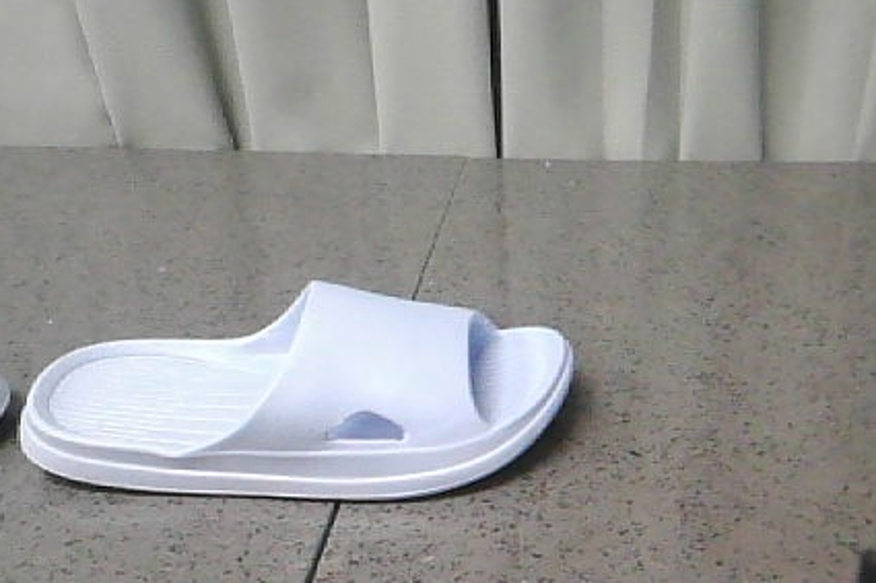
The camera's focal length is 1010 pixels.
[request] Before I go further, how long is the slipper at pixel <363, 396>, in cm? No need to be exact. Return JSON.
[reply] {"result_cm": 23}
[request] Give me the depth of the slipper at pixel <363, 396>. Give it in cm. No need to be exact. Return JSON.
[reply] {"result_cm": 42}
